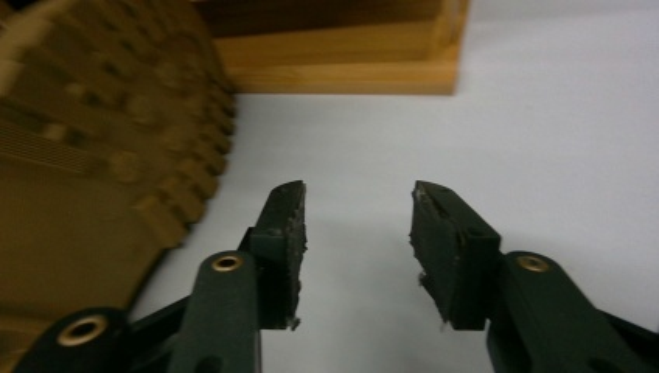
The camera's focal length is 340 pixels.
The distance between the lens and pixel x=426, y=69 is 20.1 centimeters.
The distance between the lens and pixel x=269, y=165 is 20.4 centimeters.
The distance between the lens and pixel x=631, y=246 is 12.7 centimeters.
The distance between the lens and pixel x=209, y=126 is 19.6 centimeters.
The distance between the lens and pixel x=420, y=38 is 23.0 centimeters.
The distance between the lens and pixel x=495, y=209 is 15.0 centimeters.
